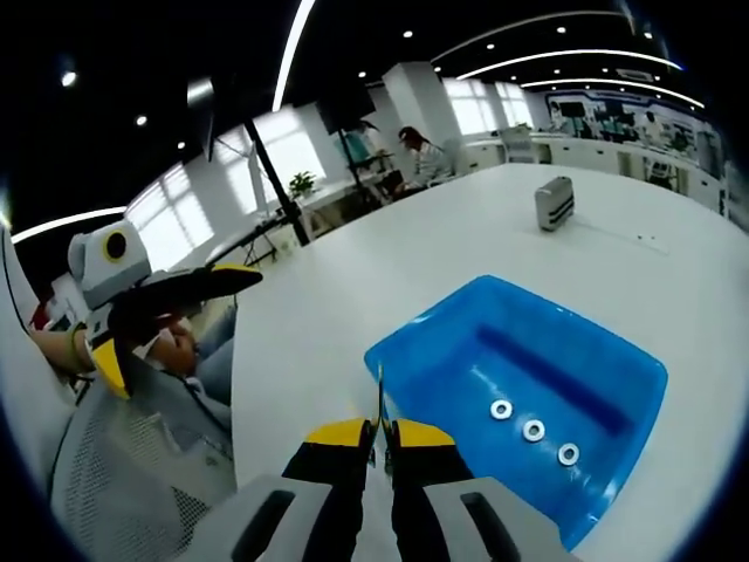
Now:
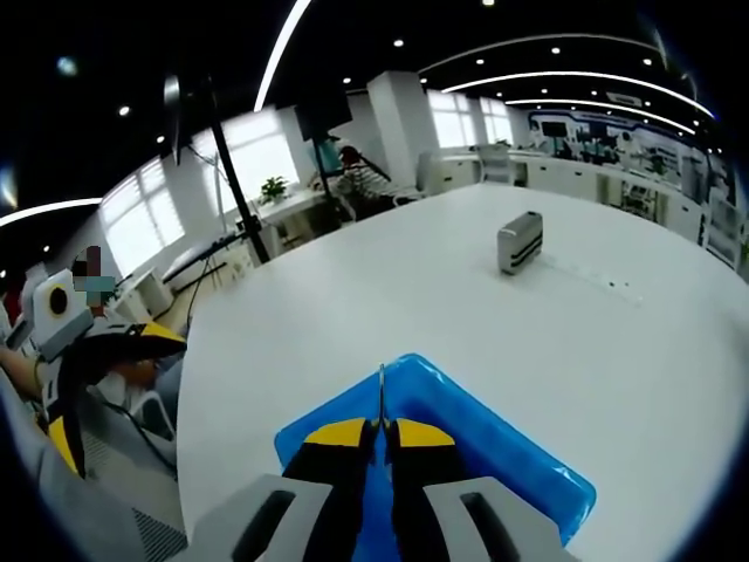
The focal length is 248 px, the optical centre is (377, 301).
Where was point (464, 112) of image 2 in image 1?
[481, 98]
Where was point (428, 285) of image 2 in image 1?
[476, 243]
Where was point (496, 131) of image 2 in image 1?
[516, 115]
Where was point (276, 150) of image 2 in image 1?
[300, 147]
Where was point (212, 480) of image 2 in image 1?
[271, 437]
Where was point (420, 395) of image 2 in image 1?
[491, 319]
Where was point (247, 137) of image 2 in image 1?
[271, 135]
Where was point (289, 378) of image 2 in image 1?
[353, 329]
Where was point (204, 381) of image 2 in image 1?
[258, 346]
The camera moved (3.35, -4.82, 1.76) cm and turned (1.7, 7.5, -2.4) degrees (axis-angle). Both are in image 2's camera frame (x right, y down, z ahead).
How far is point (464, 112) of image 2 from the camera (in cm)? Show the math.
In image 1: (481, 98)
Lens distortion: too large to triangulate
Depth by eye ≈ 419.1 cm
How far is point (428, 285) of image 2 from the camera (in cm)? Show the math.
In image 1: (476, 243)
Lens distortion: too large to triangulate
Depth by eye ≈ 35.0 cm
